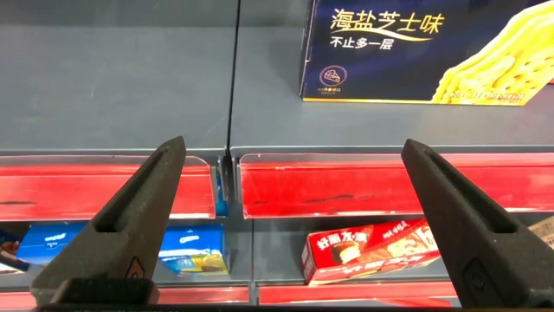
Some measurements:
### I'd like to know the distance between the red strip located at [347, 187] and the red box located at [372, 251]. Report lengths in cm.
Roughly 31 centimeters

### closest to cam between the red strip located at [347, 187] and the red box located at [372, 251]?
The red strip

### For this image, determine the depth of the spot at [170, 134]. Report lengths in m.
Roughly 0.19 meters

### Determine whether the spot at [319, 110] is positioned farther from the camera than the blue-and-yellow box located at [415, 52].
Yes

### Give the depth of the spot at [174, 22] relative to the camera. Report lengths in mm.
Roughly 254 millimeters

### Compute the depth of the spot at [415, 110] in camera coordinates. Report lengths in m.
Roughly 0.21 meters

